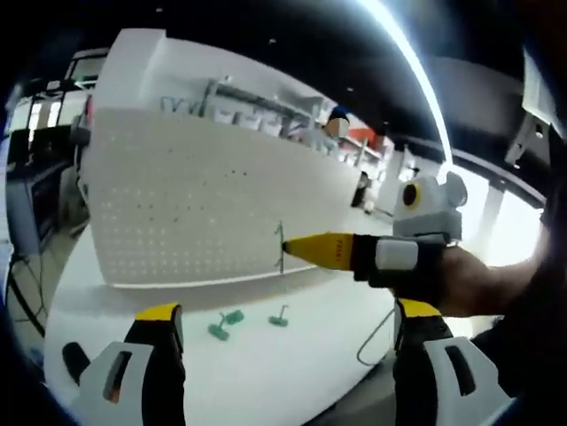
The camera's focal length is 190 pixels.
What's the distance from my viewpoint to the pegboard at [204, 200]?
33.9 centimetres

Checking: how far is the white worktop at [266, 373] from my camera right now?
24.7 centimetres

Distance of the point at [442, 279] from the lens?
12.0 centimetres

